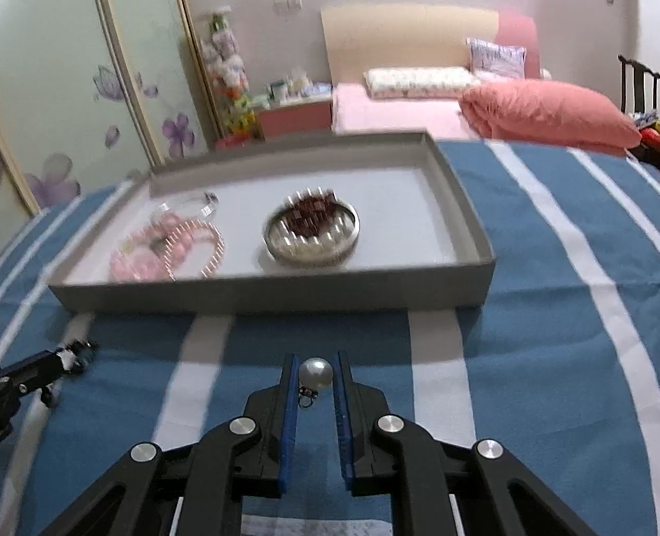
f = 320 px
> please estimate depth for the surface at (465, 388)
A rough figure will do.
14cm
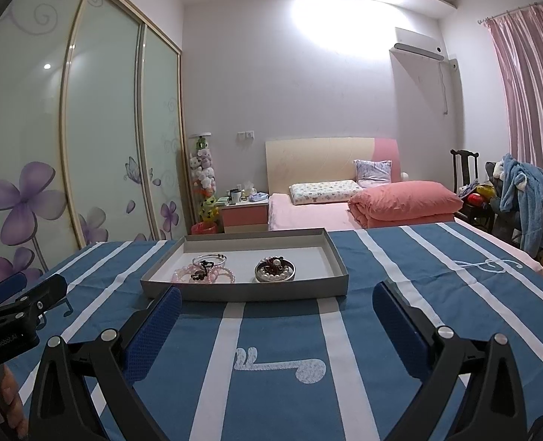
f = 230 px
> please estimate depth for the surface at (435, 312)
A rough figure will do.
23cm
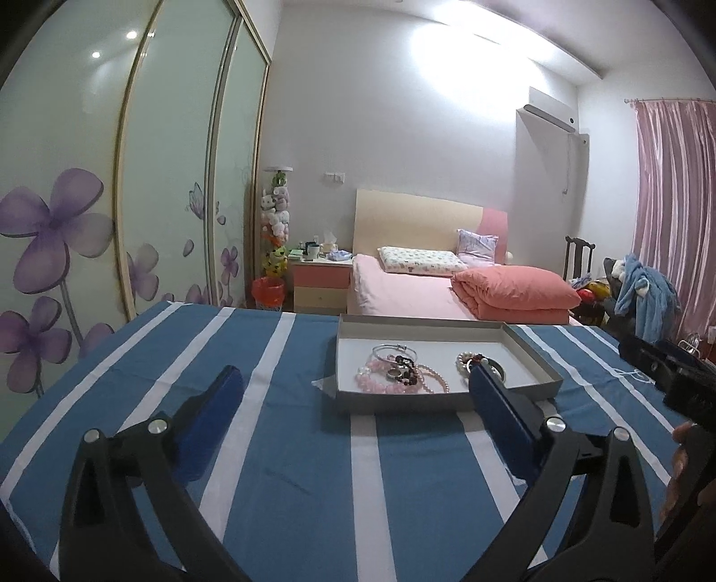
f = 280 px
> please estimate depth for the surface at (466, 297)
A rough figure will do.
152cm
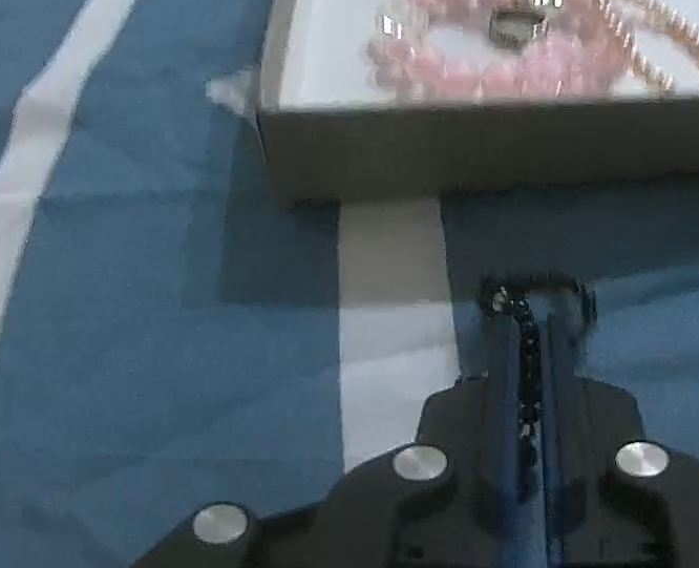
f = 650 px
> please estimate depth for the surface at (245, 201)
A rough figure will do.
18cm
